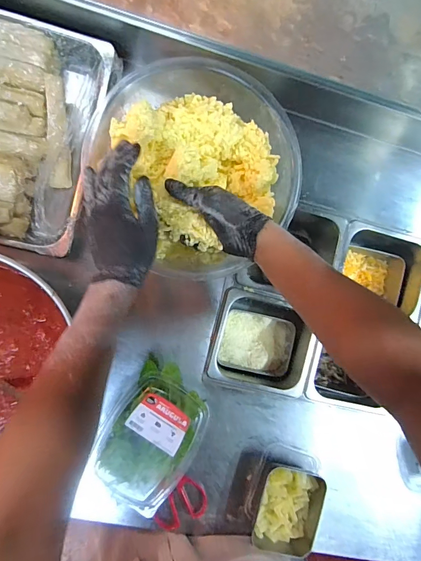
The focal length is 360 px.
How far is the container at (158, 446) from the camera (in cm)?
55.9
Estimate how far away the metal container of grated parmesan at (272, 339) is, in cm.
66.0
